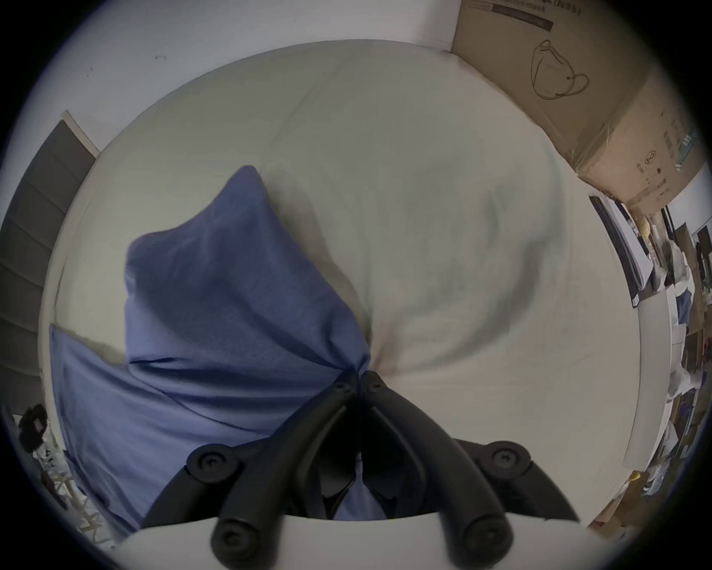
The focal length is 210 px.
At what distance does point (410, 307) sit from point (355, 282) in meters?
0.031

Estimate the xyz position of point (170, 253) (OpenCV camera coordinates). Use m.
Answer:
(-0.149, -0.026, 0.126)

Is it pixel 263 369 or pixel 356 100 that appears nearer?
pixel 263 369

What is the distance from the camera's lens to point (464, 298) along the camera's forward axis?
0.352ft

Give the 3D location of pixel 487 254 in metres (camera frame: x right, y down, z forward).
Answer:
(0.083, -0.020, 0.115)

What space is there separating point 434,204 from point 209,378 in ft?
0.640

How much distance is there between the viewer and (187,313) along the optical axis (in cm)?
12.1

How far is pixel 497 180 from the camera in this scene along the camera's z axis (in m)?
0.135

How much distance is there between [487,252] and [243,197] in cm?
16.6

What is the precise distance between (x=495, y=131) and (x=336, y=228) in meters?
0.224

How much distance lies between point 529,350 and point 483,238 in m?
0.078

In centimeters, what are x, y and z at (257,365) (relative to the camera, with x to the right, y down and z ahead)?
(-6.1, 4.9, 11.5)

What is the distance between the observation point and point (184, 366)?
4.66 inches

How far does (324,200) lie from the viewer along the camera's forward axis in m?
0.124

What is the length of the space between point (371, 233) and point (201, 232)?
12.3cm

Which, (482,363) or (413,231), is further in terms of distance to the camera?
(413,231)

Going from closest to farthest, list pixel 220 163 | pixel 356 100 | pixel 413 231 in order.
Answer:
pixel 413 231
pixel 220 163
pixel 356 100

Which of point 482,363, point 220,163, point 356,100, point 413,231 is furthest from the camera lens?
point 356,100

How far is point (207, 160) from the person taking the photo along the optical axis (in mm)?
143

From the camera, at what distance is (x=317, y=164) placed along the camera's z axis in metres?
0.134

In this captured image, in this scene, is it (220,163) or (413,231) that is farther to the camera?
(220,163)

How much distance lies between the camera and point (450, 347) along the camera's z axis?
0.100 metres

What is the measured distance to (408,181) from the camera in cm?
13.0
